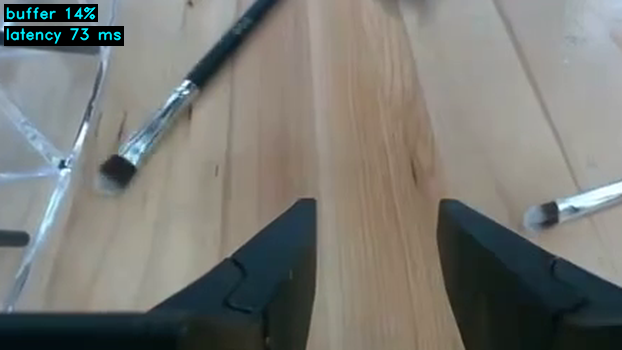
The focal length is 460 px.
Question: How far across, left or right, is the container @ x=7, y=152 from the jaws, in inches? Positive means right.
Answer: -5.4

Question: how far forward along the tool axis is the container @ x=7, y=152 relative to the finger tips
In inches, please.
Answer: 2.6

